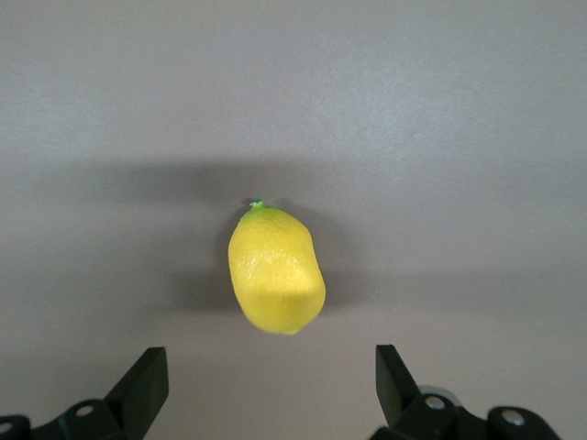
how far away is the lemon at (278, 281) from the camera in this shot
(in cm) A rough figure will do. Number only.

21

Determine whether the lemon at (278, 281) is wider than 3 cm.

Yes.

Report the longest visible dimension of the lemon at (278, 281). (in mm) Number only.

90

